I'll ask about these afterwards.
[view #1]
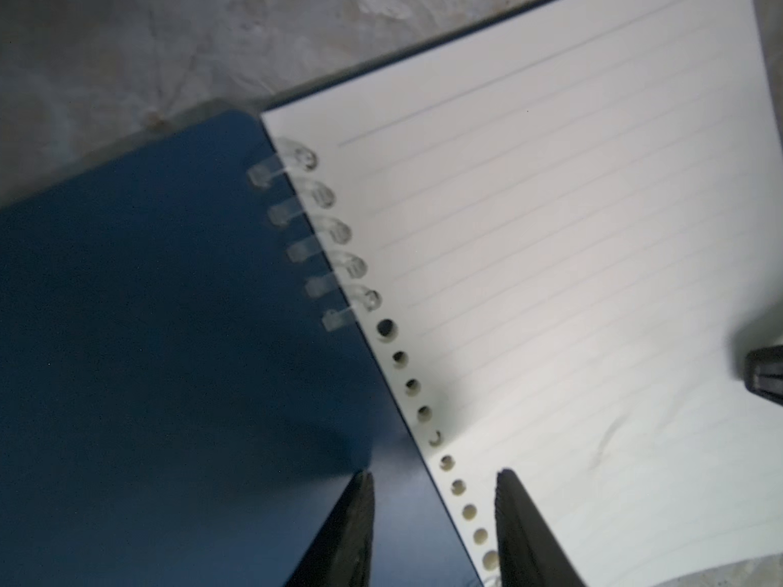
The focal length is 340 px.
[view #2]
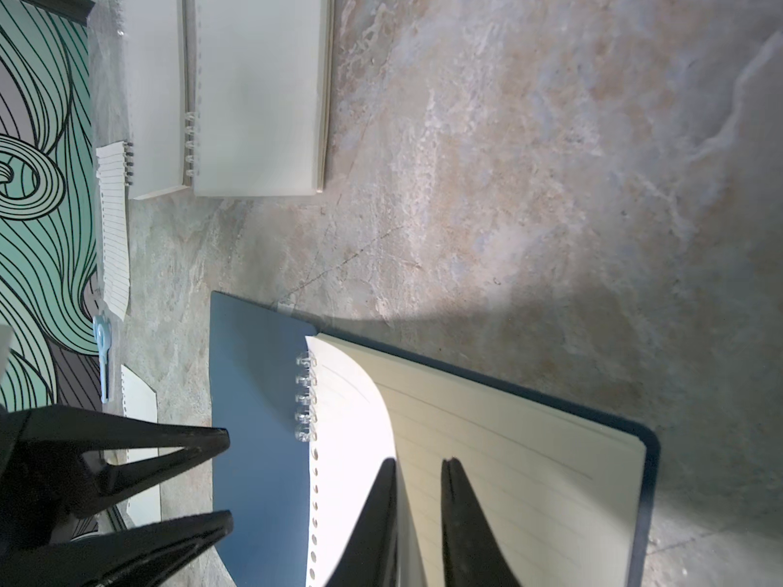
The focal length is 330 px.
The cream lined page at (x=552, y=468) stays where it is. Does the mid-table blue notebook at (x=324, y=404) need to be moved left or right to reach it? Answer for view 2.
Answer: right
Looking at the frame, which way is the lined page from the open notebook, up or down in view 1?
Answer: up
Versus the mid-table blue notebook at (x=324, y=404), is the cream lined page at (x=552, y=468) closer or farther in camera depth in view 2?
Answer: closer
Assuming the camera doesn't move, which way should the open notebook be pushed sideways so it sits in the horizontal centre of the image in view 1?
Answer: right
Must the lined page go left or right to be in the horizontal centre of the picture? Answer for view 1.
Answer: left
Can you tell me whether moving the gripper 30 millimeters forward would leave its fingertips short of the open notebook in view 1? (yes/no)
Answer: no
